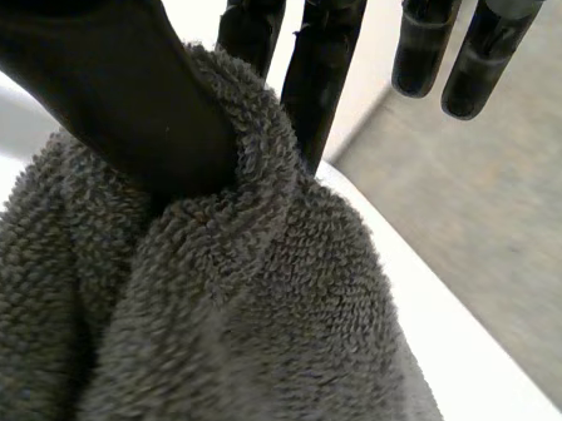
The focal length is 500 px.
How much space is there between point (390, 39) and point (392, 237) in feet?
1.087

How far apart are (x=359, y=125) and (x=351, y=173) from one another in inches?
3.46

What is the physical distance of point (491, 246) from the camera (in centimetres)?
68.0

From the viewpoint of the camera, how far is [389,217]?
0.813m

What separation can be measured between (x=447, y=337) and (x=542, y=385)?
0.141 m

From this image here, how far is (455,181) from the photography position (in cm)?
74.7

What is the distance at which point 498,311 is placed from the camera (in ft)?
2.132

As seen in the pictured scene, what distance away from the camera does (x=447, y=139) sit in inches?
30.63

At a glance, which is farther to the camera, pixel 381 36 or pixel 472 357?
pixel 381 36

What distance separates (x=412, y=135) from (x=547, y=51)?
0.222 metres

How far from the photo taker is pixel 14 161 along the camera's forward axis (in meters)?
0.456

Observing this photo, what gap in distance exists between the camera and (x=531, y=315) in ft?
2.034

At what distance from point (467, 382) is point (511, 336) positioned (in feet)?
0.530

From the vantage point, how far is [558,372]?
1.908ft

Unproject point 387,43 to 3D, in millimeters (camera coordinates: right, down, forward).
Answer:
(173, -275, 825)

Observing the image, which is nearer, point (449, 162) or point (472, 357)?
point (472, 357)

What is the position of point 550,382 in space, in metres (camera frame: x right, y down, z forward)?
(0.319, 0.205, 0.584)

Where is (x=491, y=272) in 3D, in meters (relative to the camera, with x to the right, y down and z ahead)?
(0.283, 0.084, 0.670)

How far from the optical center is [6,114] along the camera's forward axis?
0.506 meters
